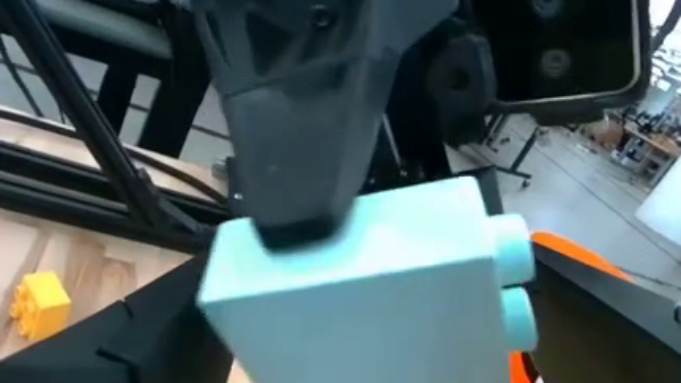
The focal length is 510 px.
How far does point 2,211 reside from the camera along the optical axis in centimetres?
41.9

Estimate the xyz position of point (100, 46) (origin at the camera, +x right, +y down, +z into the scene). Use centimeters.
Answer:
(-34.7, -20.9, 72.7)

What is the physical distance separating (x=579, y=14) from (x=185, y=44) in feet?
2.442

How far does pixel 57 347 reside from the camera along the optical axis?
6.2 centimetres

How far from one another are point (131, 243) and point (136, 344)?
0.433 m

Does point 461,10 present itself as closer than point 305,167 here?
No

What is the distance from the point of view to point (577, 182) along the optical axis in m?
5.172

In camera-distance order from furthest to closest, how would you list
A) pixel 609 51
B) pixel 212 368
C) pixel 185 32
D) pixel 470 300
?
pixel 185 32 > pixel 609 51 > pixel 212 368 > pixel 470 300

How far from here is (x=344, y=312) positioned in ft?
0.221

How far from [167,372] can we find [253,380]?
0.046 feet

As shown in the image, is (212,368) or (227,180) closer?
(212,368)

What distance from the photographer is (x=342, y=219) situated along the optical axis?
0.228 feet

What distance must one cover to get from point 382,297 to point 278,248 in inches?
0.60

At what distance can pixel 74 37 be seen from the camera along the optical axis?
70.7 centimetres

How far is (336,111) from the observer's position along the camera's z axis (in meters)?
0.079

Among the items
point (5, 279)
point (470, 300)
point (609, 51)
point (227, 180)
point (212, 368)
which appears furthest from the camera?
point (227, 180)

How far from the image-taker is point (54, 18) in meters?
0.685

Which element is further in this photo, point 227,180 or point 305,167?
point 227,180

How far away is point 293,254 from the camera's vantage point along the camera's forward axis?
68mm

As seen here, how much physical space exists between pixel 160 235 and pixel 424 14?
1.351ft

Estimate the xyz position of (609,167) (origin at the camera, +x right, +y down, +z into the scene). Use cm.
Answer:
(264.6, -23.6, 507.8)

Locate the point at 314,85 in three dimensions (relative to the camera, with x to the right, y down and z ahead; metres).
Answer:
(-0.004, -0.018, 0.085)
